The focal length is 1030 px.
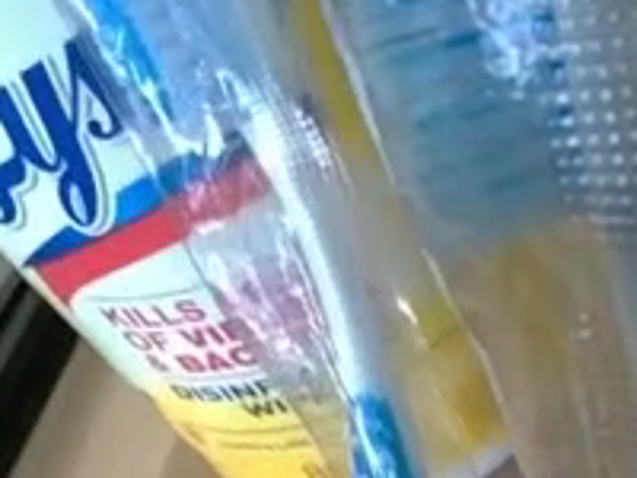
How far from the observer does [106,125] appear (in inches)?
6.15

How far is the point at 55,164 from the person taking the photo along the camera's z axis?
0.161 meters

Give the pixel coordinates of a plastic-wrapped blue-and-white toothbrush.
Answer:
(565, 109)

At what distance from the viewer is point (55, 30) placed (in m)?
0.147

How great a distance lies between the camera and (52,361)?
329mm

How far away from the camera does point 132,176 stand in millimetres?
161

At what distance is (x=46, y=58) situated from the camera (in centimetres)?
15.0
